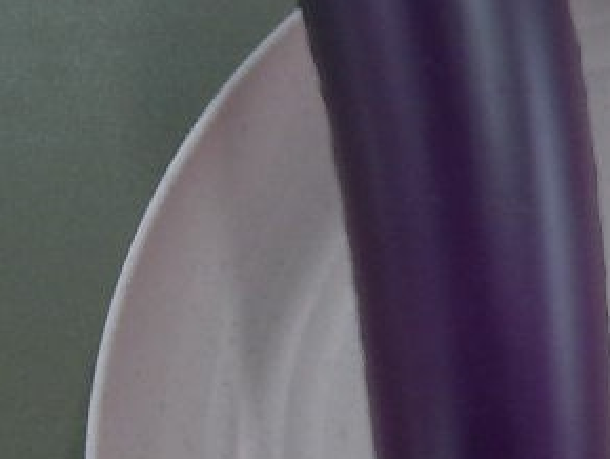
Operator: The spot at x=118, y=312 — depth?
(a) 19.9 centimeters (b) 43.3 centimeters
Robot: (a) 19.9 centimeters
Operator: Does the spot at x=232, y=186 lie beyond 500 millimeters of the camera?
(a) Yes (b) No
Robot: (b) No
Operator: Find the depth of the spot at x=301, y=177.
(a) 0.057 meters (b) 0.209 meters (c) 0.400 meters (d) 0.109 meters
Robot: (b) 0.209 meters
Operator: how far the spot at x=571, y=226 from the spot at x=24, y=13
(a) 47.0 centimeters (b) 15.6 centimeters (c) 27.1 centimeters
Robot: (b) 15.6 centimeters
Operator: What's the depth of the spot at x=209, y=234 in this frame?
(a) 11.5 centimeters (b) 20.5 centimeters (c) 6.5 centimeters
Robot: (b) 20.5 centimeters
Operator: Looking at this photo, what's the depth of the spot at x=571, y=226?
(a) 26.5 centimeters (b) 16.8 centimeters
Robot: (b) 16.8 centimeters
